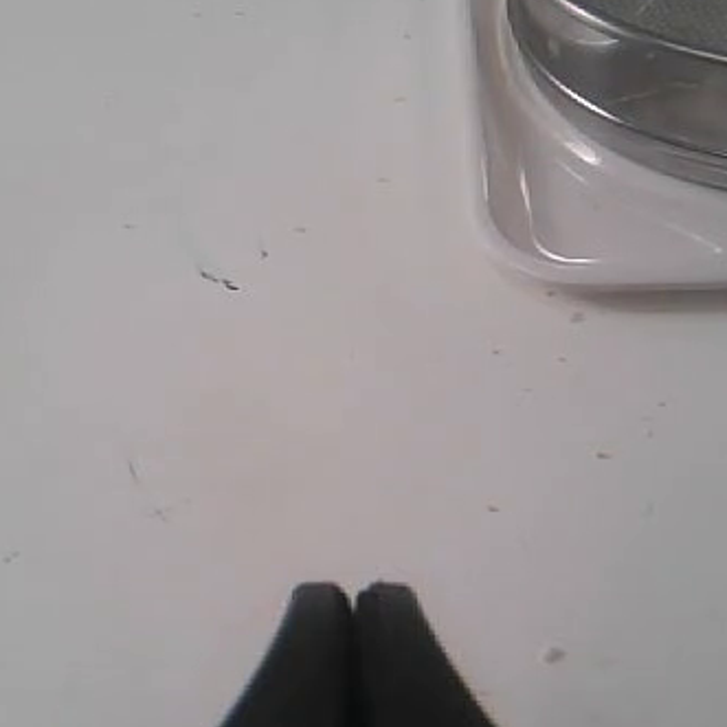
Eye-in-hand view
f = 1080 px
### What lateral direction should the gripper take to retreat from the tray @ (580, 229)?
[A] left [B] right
[A]

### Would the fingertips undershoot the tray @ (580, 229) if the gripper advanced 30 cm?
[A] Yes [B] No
[B]

